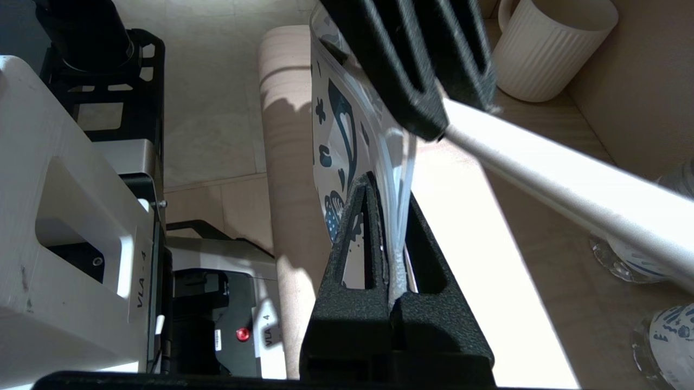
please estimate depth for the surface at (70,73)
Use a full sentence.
The z-distance from the camera to the surface at (70,73) is 46.3 cm.
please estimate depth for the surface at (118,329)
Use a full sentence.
The z-distance from the camera to the surface at (118,329) is 28.8 cm.
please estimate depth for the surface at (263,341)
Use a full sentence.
The z-distance from the camera to the surface at (263,341) is 70.8 cm.
